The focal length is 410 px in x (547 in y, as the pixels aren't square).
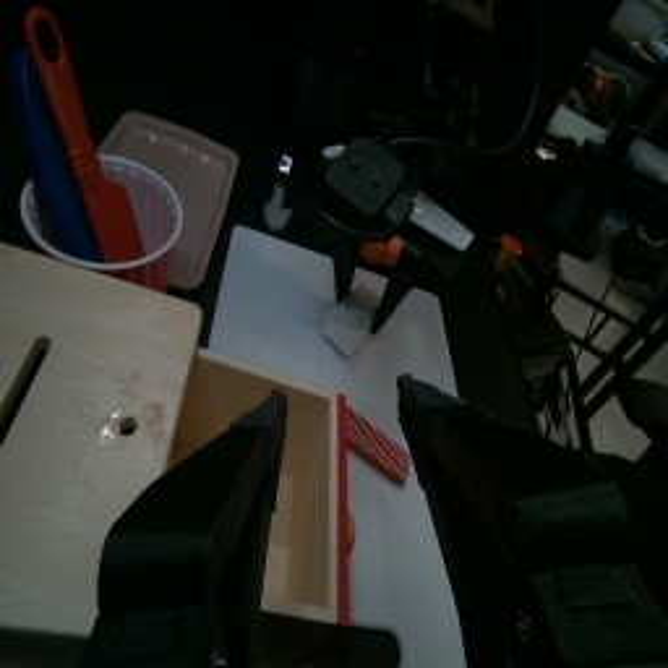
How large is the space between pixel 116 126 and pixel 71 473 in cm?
40.6

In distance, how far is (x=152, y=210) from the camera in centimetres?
32.3

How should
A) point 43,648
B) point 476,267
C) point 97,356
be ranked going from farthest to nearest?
point 476,267
point 97,356
point 43,648

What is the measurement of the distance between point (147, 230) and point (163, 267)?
61mm

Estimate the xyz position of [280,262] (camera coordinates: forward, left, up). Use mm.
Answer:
(473, 62, 66)

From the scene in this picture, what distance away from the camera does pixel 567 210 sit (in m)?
0.747

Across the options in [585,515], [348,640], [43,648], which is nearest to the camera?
[585,515]

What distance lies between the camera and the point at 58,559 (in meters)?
0.166

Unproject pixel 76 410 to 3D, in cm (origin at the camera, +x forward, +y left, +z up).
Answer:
(20.0, 12.7, -2.7)

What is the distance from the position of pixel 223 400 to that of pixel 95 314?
0.287 feet

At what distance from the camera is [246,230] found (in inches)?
18.87

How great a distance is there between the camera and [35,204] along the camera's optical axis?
267 mm

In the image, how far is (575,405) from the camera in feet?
5.026

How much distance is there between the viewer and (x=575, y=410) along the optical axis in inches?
60.36

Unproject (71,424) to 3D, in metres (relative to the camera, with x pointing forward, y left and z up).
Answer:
(0.195, 0.126, -0.031)

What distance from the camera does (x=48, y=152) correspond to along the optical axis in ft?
0.868

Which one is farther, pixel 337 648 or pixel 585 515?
pixel 337 648

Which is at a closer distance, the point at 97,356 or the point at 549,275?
the point at 97,356

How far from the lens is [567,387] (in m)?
1.631

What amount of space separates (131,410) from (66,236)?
0.133 meters

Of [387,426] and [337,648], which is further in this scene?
[387,426]

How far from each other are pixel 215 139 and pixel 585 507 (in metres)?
0.574

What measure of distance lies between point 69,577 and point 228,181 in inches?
16.06
